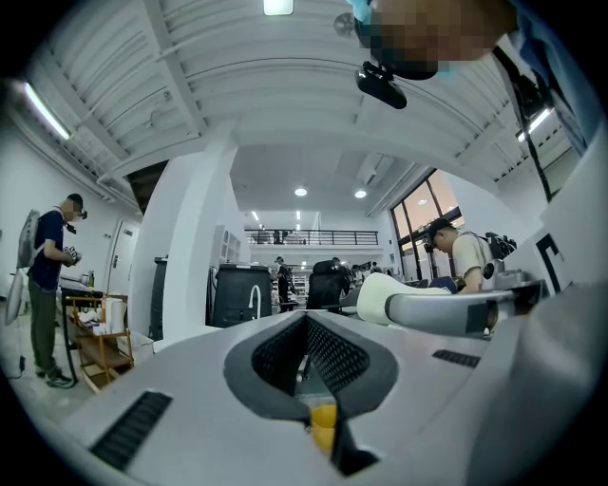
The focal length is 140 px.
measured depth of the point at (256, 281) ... 131.2 cm
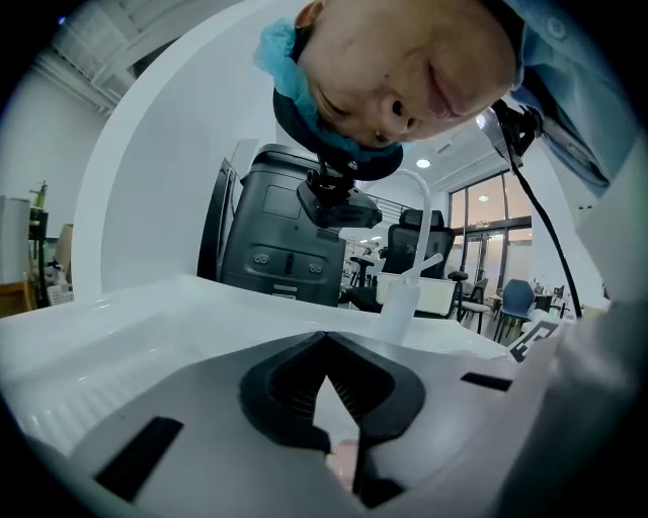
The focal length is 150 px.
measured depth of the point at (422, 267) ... 23.2 cm
